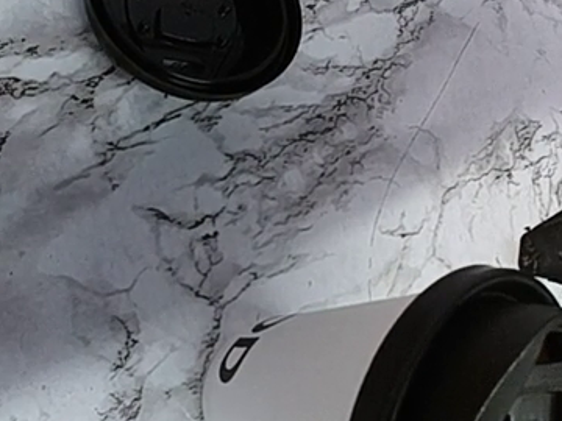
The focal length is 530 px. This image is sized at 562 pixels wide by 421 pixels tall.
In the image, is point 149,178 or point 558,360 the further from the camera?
point 149,178

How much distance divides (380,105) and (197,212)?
11.4 cm

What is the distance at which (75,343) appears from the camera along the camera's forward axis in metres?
0.167

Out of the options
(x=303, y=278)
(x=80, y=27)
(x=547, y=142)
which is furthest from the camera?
(x=547, y=142)

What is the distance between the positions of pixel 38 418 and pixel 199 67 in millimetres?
143

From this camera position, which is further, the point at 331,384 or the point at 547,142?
the point at 547,142

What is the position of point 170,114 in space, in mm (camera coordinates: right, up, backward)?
(-43, 37, -198)

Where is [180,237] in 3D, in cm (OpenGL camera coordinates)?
(-3.7, -1.0, -19.3)

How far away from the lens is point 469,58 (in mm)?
307

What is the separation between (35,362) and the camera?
158 mm

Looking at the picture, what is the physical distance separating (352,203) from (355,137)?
3.2 cm

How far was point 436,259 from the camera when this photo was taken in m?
0.262

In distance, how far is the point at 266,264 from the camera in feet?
0.689

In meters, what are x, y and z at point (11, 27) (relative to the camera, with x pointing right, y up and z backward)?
(-0.099, 0.067, -0.169)

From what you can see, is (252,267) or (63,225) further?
(252,267)

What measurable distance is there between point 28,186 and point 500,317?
0.150 m

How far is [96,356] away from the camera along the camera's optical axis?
0.169m

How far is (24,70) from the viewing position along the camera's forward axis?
0.170 m

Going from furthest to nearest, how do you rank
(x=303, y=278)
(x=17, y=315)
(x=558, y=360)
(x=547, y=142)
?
(x=547, y=142)
(x=303, y=278)
(x=17, y=315)
(x=558, y=360)

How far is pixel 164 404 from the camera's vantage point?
0.179 meters

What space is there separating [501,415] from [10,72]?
18.2 centimetres

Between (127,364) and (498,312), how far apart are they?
0.128m

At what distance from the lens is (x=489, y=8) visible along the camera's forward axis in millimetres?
333
